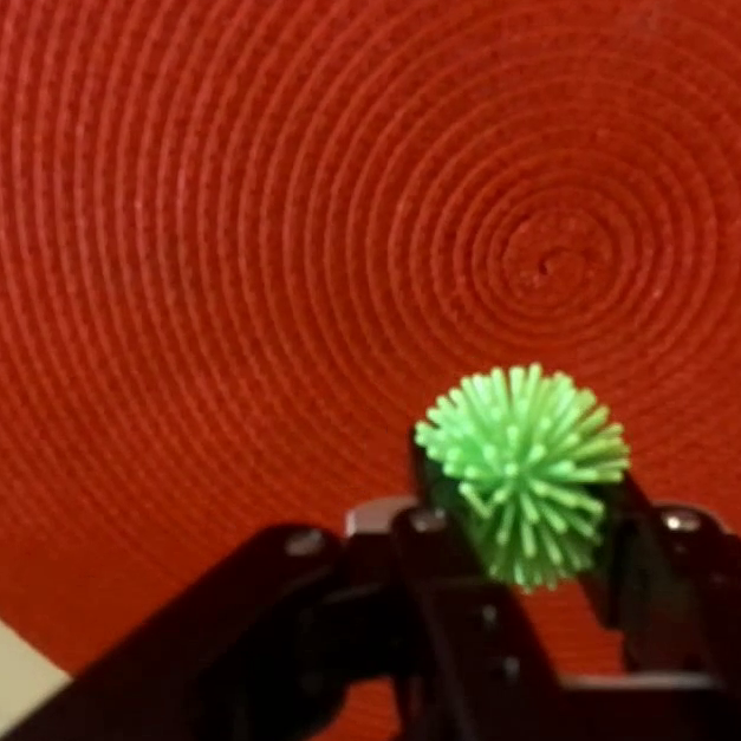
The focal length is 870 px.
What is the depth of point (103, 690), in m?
0.092
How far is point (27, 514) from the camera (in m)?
0.241
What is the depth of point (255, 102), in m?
0.189
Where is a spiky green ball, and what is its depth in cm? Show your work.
Pixel: (520, 437)
Edge pixels: (485, 375), (590, 565)
Size in the image = √((590 - 485)² + (565 - 375)²) = 217 px
True size ≈ 3.7 cm
Depth = focal length · true size / size in the image = 870 · 3.7 / 217 = 14.8 cm
